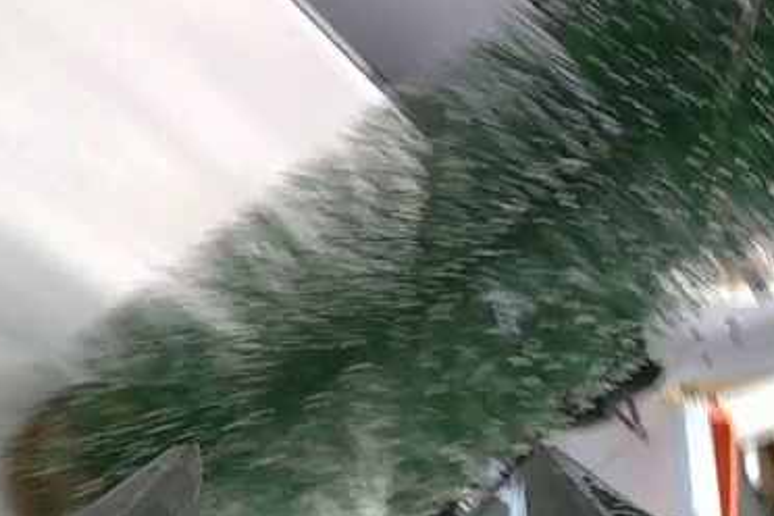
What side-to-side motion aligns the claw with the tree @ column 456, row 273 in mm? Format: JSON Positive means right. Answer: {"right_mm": 23}
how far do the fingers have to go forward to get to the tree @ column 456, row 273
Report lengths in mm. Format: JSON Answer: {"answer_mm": 66}
